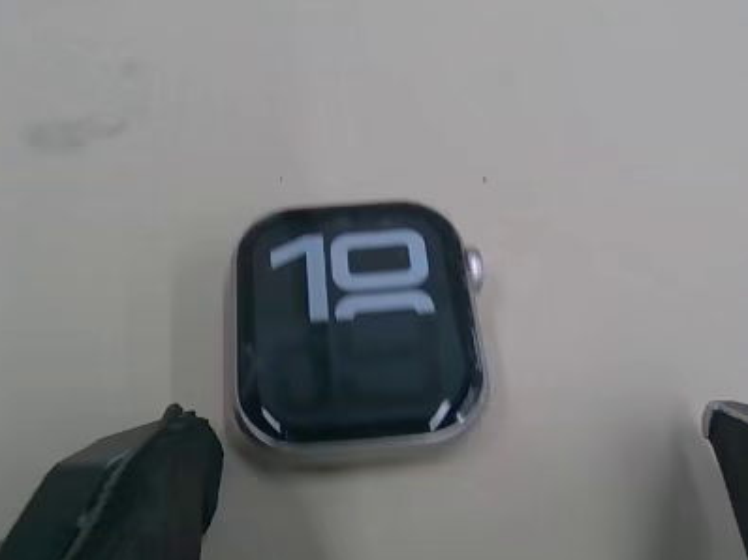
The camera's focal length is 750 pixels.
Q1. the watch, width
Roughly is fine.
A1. 0.03 metres

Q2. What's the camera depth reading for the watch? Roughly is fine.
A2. 0.10 metres

